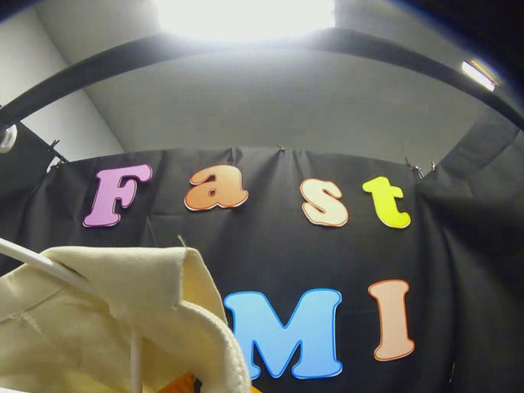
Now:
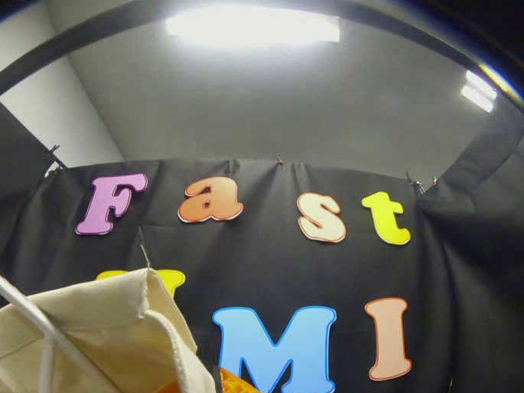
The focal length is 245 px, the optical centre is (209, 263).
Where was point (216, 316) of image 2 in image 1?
[227, 300]
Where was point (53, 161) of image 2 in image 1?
[54, 156]
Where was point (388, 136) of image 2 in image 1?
[387, 121]
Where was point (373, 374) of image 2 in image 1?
[378, 354]
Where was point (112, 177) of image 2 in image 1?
[116, 169]
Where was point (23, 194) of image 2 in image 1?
[27, 190]
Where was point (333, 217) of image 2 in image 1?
[335, 202]
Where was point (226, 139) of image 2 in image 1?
[226, 125]
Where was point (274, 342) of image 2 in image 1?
[283, 324]
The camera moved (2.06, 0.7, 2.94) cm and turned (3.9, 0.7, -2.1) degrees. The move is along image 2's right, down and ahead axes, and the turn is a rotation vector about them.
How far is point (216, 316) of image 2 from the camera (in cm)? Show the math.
Match in image 1: (227, 300)
Lens distortion: too large to triangulate
Depth ~ 70.0 cm
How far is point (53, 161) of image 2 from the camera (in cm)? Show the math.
Match in image 1: (54, 156)
Lens distortion: too large to triangulate
Depth ~ 126.0 cm
